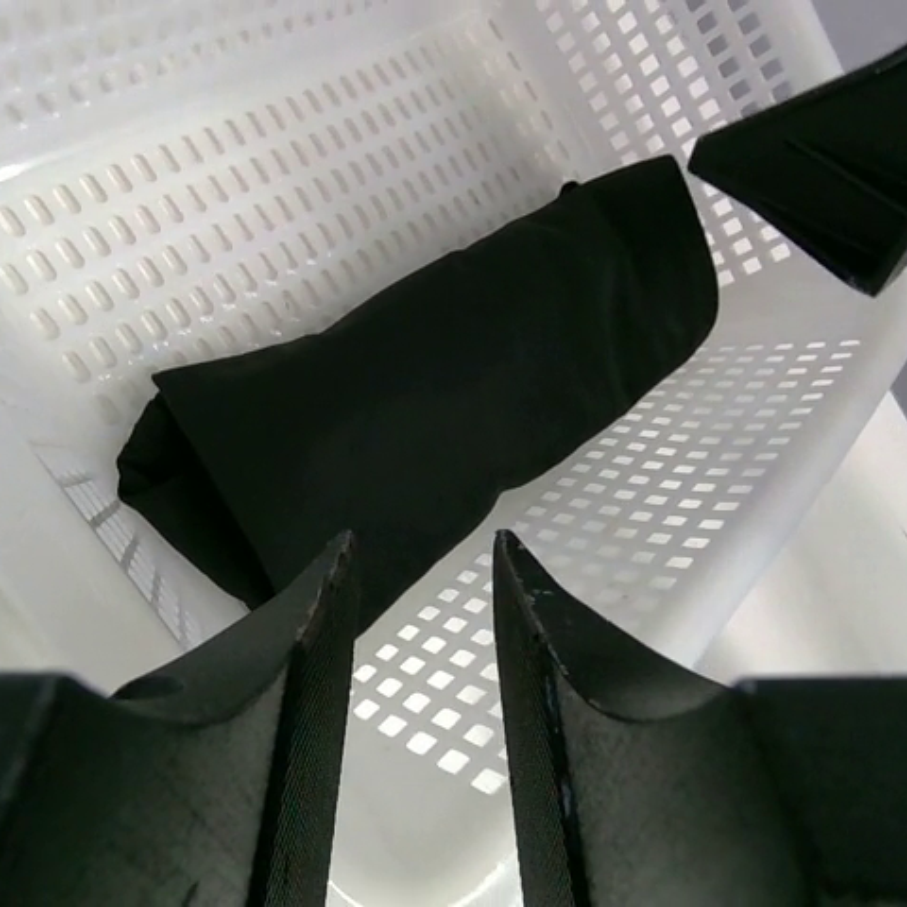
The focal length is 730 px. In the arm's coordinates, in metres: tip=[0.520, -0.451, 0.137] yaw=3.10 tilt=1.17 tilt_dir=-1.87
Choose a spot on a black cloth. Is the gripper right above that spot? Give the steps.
Black cloth: at (384, 426)
Going straight down, the gripper lands at: (252, 571)
Offset right in the image ≈ 0.034 m
Offset up in the image ≈ 0.047 m
Image right, in the arm's axes = (cos(yaw), sin(yaw)) = (cos(3.10), sin(3.10)) = (-0.999, 0.042)
Image up, in the arm's axes = (-sin(yaw), cos(yaw)) = (-0.042, -0.999)
Move = offset right × image right + offset up × image up = 0.034 × (-0.999, 0.042) + 0.047 × (-0.042, -0.999) = (-0.036, -0.046) m
Target = tip + move = (0.520, -0.451) + (-0.036, -0.046) = (0.484, -0.497) m
Length of the move = √((-0.036)² + (-0.046)²) = 0.058 m
Lined up (within 0.02 m)? 0.058 ≥ 0.02, so no
